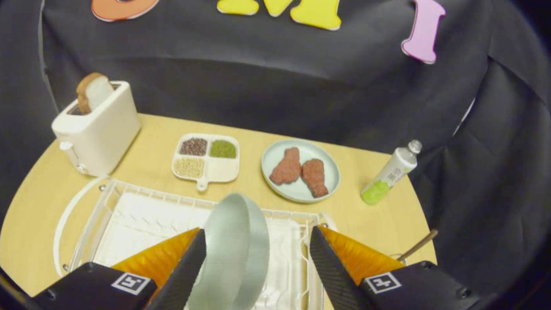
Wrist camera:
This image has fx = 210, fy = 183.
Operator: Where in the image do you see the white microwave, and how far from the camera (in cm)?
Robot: I can't answer that: there isn't a white microwave in the photo.
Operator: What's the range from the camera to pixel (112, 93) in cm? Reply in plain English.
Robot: The camera is 35.0 centimetres from pixel (112, 93).
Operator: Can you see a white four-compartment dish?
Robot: Yes
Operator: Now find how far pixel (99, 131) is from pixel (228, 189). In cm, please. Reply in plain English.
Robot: The distance is about 31.2 centimetres.
